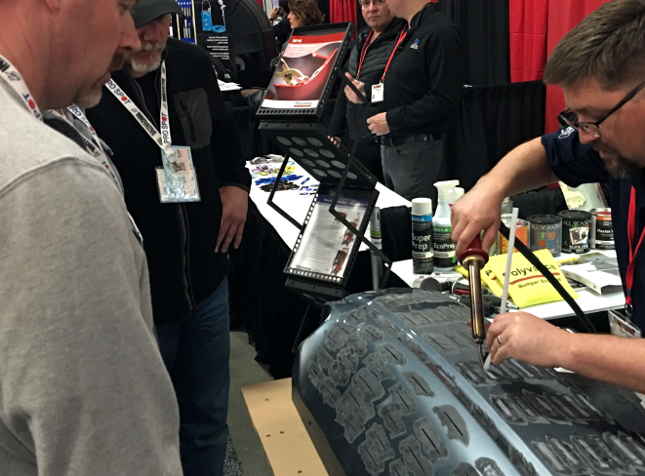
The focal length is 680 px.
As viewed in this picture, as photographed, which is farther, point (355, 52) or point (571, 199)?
point (355, 52)

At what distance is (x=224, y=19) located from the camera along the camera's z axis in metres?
6.28

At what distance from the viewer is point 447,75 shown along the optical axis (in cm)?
324

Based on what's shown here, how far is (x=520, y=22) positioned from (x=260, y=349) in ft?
9.25

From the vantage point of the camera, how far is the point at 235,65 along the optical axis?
6.19 metres

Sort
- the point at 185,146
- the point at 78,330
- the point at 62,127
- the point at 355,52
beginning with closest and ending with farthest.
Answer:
the point at 78,330
the point at 62,127
the point at 185,146
the point at 355,52

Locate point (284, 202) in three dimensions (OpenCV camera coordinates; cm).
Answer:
(-17, -16, 302)

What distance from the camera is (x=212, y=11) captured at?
6325 mm

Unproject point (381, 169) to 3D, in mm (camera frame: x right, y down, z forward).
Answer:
(345, -404, 3935)

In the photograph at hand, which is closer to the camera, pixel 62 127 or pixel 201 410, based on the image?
pixel 62 127

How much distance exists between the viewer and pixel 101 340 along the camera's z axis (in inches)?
23.9

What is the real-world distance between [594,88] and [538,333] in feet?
1.59

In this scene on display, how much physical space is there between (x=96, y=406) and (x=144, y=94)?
3.94 feet

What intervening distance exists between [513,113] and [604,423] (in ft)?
12.5

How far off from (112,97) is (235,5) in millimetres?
4975

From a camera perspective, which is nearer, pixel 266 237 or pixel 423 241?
pixel 423 241

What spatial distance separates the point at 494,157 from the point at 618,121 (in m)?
3.57

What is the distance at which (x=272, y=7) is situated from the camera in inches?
384

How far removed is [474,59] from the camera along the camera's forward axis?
5.05 m

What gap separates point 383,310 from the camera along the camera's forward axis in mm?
1356

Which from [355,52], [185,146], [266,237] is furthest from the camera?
[355,52]

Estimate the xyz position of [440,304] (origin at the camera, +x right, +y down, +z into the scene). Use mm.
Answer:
(246, 138, 1399)

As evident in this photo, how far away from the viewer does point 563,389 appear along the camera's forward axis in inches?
43.1
